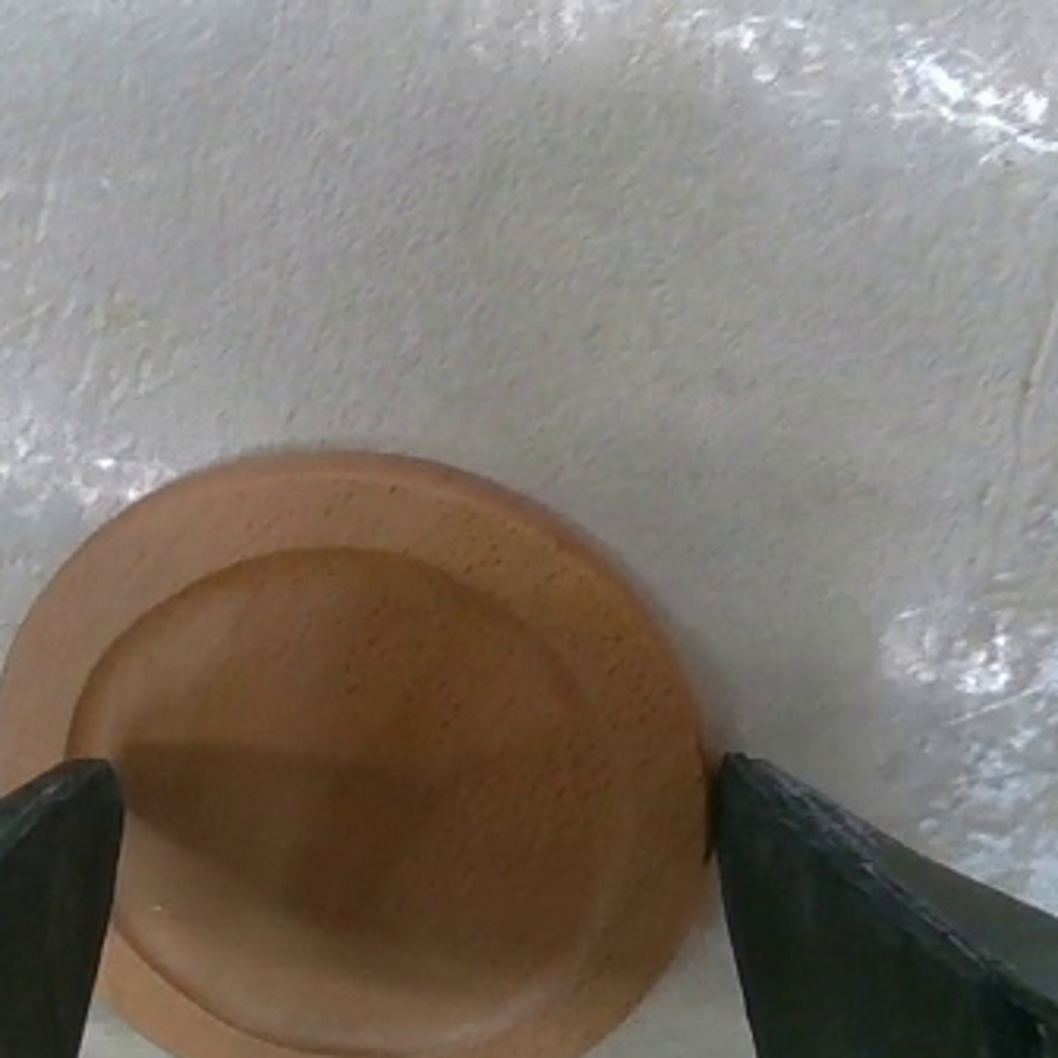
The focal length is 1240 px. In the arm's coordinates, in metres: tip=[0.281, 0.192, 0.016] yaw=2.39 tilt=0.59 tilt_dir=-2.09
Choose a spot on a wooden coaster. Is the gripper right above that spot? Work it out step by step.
Wooden coaster: at (395, 722)
Where the gripper would land: (415, 784)
Gap right in the image ≈ -0.003 m
Gap up in the image ≈ 0.009 m
Image right, in the arm's axes = (cos(yaw), sin(yaw)) = (cos(2.39), sin(2.39)) = (-0.731, 0.683)
Image up, in the arm's axes = (-sin(yaw), cos(yaw)) = (-0.683, -0.731)
Move = gap right × image right + gap up × image up = -0.003 × (-0.731, 0.683) + 0.009 × (-0.683, -0.731) = (-0.004, -0.009) m
New position = tip + move = (0.281, 0.192) + (-0.004, -0.009) = (0.277, 0.183) m
Length of the move = √((-0.004)² + (-0.009)²) = 0.010 m
Lined up (within 0.02 m)? 0.010 < 0.02, so yes
